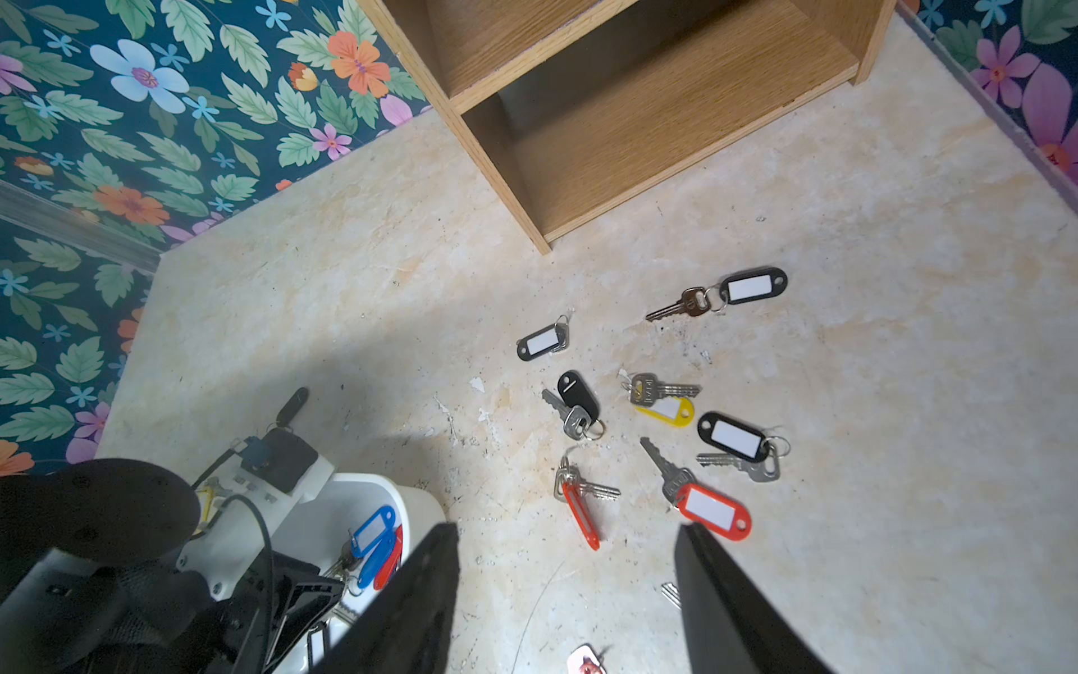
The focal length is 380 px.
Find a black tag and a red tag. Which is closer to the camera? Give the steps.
Black tag: at (574, 391), depth ≈ 32.2 cm
Red tag: at (705, 506), depth ≈ 26.1 cm
Compare the depths: 26.1 < 32.2
Closer to the camera: red tag
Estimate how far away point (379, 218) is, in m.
0.506
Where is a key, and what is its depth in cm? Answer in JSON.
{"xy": [694, 303], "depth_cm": 31.3}
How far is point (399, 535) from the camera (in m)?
0.324
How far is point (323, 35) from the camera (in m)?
0.472
